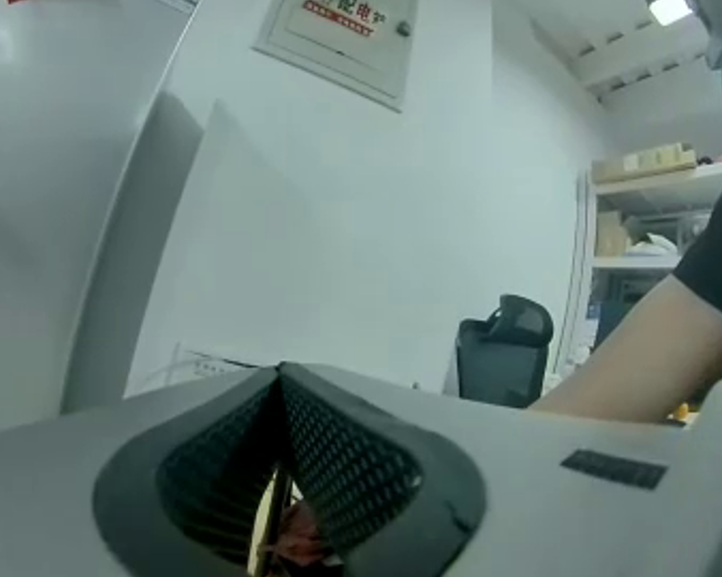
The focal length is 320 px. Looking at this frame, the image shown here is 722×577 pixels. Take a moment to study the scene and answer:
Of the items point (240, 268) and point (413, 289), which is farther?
point (413, 289)

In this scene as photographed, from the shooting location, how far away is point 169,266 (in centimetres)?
64.5

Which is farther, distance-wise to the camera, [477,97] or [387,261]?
[477,97]

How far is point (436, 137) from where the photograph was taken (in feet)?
3.111

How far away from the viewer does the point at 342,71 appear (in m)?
0.768

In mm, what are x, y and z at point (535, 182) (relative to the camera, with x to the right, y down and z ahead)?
(910, -492, 1558)

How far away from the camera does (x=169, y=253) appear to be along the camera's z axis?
640 millimetres

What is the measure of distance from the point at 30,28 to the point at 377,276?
2.954ft

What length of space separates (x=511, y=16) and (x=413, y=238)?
169.2 cm

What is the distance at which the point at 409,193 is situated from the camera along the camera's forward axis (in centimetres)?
91.8

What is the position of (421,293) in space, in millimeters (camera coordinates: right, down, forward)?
(179, 18, 983)

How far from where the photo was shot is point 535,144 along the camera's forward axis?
61.10 inches

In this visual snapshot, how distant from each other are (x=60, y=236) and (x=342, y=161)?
2.212ft

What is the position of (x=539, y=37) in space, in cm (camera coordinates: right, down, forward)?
(124.0, -147.8, 160.0)

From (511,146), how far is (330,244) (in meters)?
1.172

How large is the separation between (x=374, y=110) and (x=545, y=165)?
4.070 ft

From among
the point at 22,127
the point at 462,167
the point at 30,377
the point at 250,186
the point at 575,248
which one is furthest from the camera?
the point at 575,248

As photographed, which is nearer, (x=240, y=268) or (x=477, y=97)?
(x=240, y=268)

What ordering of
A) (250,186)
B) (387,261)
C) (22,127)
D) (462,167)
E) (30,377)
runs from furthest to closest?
1. (462,167)
2. (387,261)
3. (250,186)
4. (30,377)
5. (22,127)

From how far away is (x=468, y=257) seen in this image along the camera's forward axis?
1060 mm

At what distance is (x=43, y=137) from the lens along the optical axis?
24.9 cm

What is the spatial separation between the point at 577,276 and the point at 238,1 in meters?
2.129

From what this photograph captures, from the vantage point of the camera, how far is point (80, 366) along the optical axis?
71.2 cm
